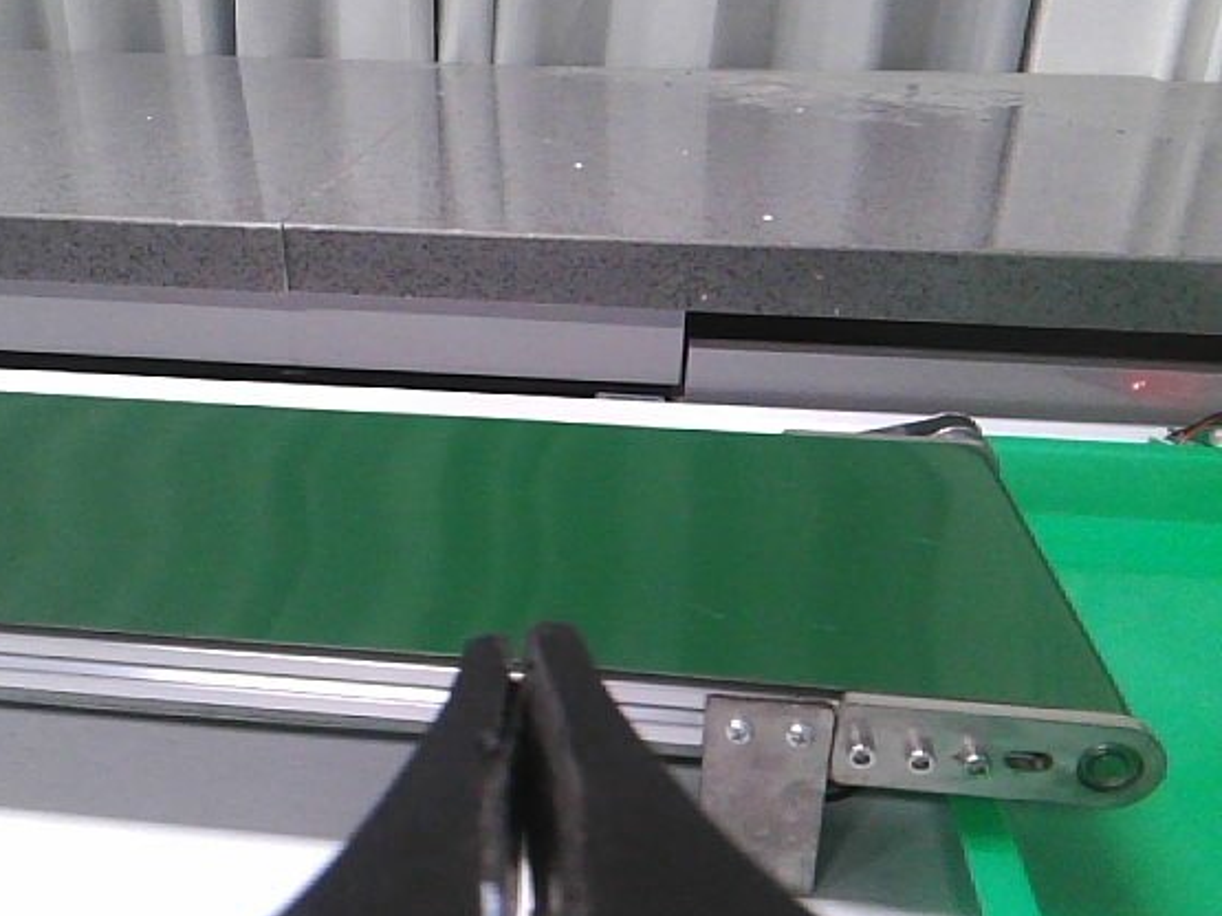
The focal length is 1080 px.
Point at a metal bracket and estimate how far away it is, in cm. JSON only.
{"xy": [765, 743], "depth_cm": 29.6}
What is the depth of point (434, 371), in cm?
64.1
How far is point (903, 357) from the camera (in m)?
0.60
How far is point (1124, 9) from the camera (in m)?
1.02
